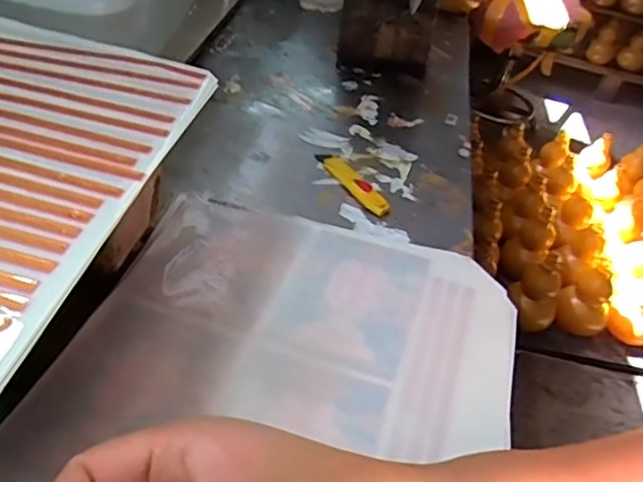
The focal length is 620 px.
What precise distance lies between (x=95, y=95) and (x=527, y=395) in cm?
89.2

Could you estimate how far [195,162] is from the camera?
592 mm

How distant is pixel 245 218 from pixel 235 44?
36.1cm

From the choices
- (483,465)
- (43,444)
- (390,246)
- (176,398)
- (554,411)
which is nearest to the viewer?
(483,465)

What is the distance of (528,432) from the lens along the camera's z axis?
39.63 inches

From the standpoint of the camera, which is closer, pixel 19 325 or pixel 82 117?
pixel 19 325

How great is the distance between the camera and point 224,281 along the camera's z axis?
46.9 centimetres

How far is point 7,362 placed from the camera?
0.792 feet

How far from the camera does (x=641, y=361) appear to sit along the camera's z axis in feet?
3.69

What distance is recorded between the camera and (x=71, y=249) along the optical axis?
290 millimetres

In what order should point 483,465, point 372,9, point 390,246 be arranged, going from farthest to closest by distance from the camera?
1. point 372,9
2. point 390,246
3. point 483,465

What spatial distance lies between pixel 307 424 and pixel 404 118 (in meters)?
0.41

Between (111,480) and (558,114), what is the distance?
7.089ft

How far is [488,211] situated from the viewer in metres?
1.17

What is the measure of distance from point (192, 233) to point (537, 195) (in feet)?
2.97

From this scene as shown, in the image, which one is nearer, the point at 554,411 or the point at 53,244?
the point at 53,244

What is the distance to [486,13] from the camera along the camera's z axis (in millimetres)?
1557

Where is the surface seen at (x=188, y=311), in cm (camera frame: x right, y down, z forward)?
(-9.5, 5.1, 44.3)

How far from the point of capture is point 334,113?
0.68 meters

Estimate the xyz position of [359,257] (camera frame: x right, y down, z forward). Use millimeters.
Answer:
(31, 14, 507)

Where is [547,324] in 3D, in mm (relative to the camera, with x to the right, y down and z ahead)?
(413, 153, 1121)

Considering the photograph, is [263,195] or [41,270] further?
[263,195]

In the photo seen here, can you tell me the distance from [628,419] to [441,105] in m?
0.67
